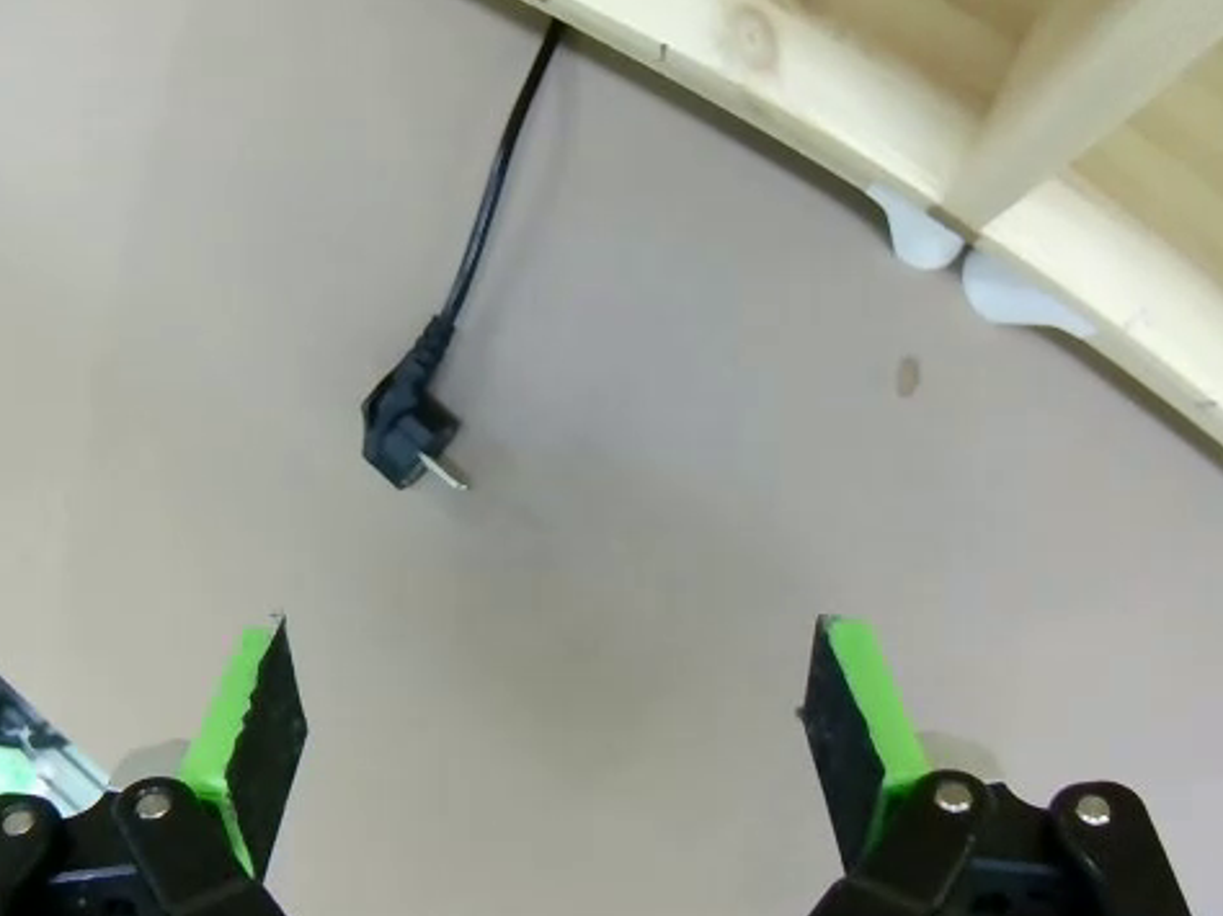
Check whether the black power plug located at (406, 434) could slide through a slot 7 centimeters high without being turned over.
Yep
